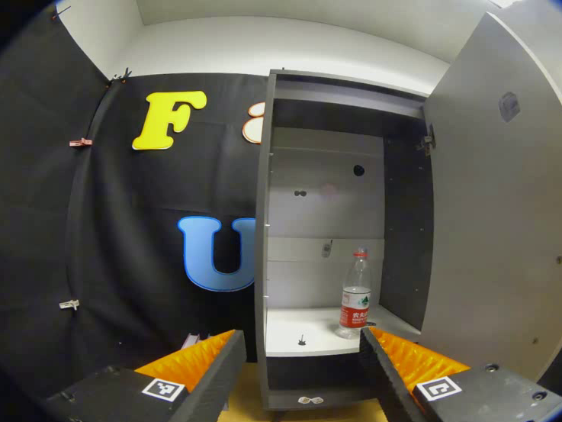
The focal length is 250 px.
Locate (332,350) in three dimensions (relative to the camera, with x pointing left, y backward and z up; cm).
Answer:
(-9.6, -40.5, -31.6)

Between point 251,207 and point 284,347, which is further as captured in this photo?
point 251,207

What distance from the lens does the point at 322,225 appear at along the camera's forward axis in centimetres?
70.0

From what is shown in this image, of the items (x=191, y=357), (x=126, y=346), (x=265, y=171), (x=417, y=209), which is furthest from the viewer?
(x=126, y=346)

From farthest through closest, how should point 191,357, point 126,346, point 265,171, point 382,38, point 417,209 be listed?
point 382,38, point 126,346, point 417,209, point 265,171, point 191,357

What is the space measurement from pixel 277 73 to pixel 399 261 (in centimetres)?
59.8

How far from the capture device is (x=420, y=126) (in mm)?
491

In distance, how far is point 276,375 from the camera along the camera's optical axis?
55.6 centimetres

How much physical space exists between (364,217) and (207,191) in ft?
1.777

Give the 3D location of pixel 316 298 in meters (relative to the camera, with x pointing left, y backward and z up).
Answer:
(-0.103, -0.677, -0.296)

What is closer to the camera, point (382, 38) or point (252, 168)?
point (252, 168)

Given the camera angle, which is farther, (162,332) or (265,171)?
(162,332)

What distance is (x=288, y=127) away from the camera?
2.339 ft

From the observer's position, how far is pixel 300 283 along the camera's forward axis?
0.677 metres

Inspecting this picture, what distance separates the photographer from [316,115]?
55.4 cm

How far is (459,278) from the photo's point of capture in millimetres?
336

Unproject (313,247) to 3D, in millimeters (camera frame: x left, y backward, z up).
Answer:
(-91, -685, -119)

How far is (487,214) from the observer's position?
28.6 centimetres

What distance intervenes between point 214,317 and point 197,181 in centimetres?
56.6

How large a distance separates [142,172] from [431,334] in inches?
40.89

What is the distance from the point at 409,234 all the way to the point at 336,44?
1185mm

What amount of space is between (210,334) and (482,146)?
1018 mm

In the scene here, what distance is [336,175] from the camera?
71.8 cm
